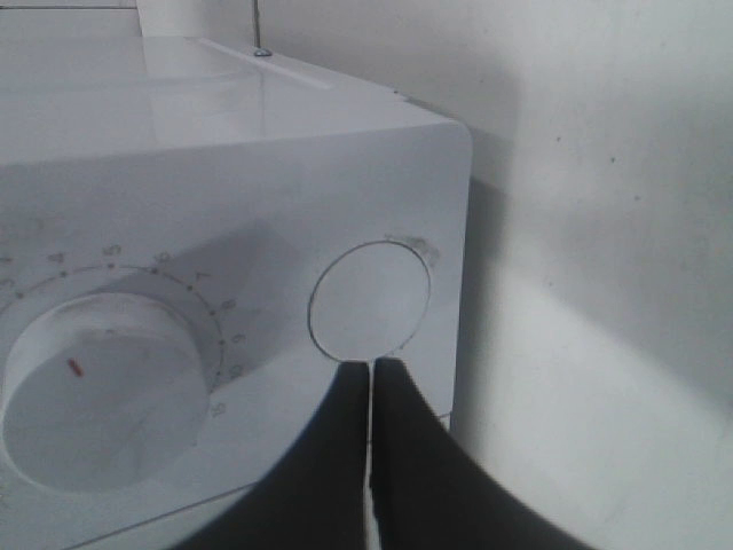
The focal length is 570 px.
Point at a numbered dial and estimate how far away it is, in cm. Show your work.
Pixel: (105, 392)
Edges: (82, 298), (119, 486)
Span in pixels = √((119 − 82)² + (486 − 298)²) = 192 px
Physical span ≈ 3.8 cm
Depth = focal length × physical span / span in pixels = 570 × 3.8 / 192 = 11.3 cm
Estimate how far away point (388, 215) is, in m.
0.139
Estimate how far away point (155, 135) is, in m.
0.121
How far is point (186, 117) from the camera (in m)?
0.138
